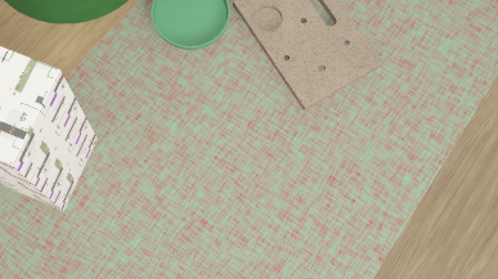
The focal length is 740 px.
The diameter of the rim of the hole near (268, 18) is 3 cm.
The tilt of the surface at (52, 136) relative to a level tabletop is 90 deg.
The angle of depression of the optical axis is 75 deg.
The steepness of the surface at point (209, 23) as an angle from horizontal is 0 deg.
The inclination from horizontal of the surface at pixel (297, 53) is 0 deg.
